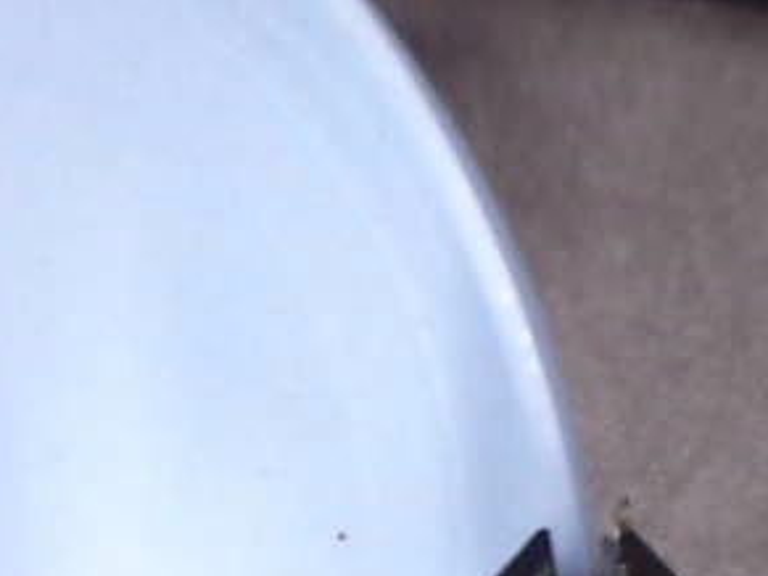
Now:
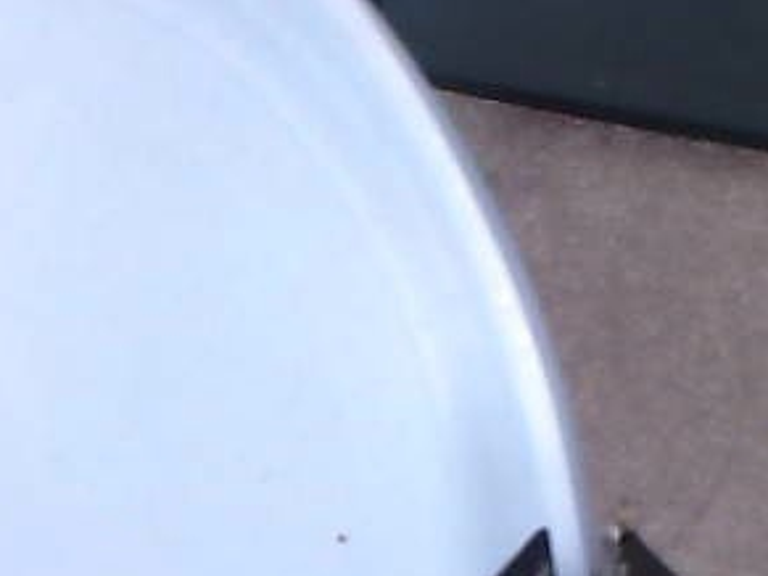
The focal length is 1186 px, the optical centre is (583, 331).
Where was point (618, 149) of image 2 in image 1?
[581, 4]
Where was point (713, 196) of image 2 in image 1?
[705, 75]
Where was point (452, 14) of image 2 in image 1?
out of view
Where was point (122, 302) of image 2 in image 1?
out of view
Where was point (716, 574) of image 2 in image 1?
[694, 564]
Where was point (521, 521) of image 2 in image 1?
moved
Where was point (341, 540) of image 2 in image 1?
moved
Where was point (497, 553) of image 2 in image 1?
moved
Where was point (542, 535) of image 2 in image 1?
on the gripper
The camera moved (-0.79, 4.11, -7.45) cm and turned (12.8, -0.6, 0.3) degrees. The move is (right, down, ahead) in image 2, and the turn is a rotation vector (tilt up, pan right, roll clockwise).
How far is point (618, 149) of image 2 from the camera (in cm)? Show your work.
Same point in image 1: (581, 4)
Lens distortion: small
With the camera's turn undone = (581, 4) rotated by (-12.8, 0.6, -0.3) degrees = (592, 277)
Disparity in y = 277 - 149 = 128 px
Pixels from centre = 277 - 331 = -54 px
Depth = (focal length × move down - pixels from centre × move ahead) / disparity = (1186 × 4.11 - (-54) × (-7.45)) / 128 = (4874.46 - 402.3) / 128 = 4472.16 / 128 = 34.9 cm
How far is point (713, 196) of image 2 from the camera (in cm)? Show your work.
Same point in image 1: (705, 75)
Lens distortion: small
With the camera's turn undone = (705, 75) rotated by (-12.8, 0.6, -0.3) degrees = (714, 343)
Disparity in y = 343 - 196 = 147 px
Pixels from centre = 343 - 331 = 12 px
Depth = (focal length × move down - pixels from centre × move ahead) / disparity = (1186 × 4.11 - 12 × (-7.45)) / 147 = (4874.46 - (-89.4)) / 147 = 4963.86 / 147 = 33.8 cm
